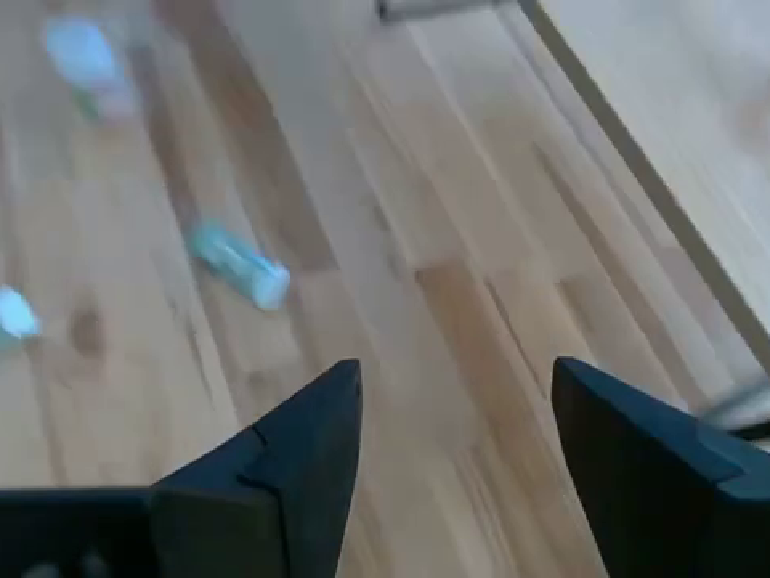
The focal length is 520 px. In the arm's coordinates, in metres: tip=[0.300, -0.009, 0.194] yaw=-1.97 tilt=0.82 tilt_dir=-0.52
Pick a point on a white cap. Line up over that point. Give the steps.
White cap: pixel (12, 310)
Going straight down, the gripper lands at: (391, 481)
Gap right in the image ≈ -0.210 m
Gap up in the image ≈ 0.080 m
Image right, in the arm's axes = (cos(yaw), sin(yaw)) = (cos(-1.97), sin(-1.97)) = (-0.389, -0.921)
Image up, in the arm's axes = (-sin(yaw), cos(yaw)) = (0.921, -0.389)
Move = gap right × image right + gap up × image up = -0.210 × (-0.389, -0.921) + 0.080 × (0.921, -0.389) = (0.155, 0.162) m
New position = tip + move = (0.300, -0.009) + (0.155, 0.162) = (0.455, 0.153) m
Length of the move = √(0.155² + 0.162²) = 0.224 m
Lined up before moving (within 0.02 m)? 0.224 ≥ 0.02, so no
